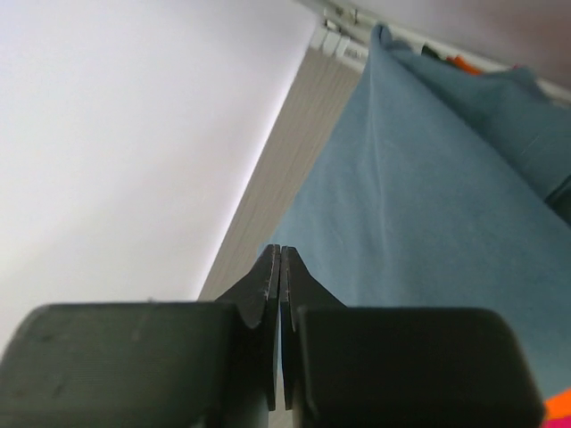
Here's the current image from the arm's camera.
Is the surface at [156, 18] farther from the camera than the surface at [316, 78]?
no
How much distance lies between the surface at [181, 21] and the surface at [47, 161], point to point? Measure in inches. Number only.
9.0
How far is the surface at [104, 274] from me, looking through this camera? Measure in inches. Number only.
22.0
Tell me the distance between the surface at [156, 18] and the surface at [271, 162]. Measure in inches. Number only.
9.5
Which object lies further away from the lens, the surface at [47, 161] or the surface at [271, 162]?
surface at [271, 162]
